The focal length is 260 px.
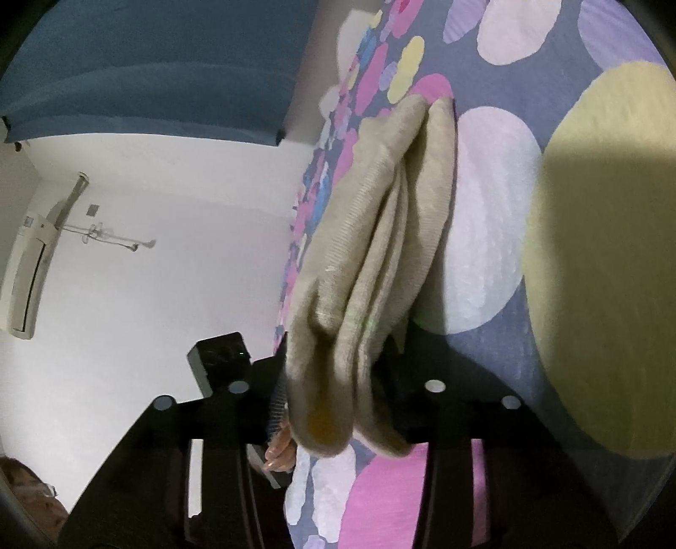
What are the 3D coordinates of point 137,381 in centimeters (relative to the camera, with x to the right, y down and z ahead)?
(-98.7, 52.9, 93.0)

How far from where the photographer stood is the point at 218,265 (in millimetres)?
1223

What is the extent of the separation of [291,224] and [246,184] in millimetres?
341

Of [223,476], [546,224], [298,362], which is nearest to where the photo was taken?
[223,476]

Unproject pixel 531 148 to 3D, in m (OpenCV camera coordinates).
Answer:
(0.074, -0.048, 0.070)

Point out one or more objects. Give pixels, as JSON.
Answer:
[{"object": "air conditioner", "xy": [30, 262]}, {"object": "bedspread", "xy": [592, 254]}]

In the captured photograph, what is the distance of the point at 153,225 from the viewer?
1133mm

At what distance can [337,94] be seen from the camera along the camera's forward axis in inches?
26.09

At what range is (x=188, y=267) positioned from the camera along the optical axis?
1166mm

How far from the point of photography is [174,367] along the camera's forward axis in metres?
1.031

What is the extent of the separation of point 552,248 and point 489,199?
4.2 centimetres

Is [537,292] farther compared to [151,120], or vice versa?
[151,120]

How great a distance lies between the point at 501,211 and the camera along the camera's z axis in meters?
0.087

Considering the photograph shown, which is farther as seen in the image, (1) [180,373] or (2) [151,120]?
(1) [180,373]

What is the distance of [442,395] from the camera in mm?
75

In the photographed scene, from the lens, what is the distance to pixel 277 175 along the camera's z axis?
1.078 metres

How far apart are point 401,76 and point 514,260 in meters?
0.260

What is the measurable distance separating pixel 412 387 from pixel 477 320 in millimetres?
39
